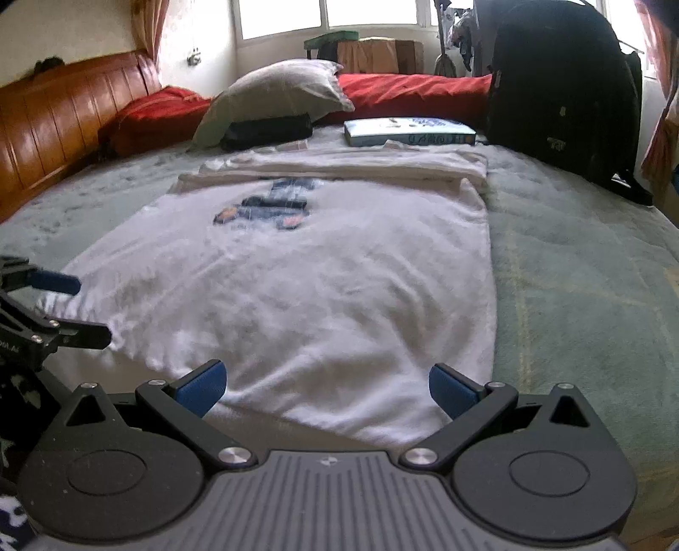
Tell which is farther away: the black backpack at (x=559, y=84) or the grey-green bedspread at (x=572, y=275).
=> black backpack
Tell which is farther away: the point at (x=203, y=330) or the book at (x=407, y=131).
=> book at (x=407, y=131)
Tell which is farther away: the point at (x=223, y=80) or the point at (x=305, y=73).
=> point at (x=223, y=80)
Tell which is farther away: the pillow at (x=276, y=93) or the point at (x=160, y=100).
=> point at (x=160, y=100)
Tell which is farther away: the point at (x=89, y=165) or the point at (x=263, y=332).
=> point at (x=89, y=165)
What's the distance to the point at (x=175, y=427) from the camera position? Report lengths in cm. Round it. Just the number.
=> 6
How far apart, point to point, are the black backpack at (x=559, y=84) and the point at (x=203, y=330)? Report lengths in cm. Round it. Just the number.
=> 72
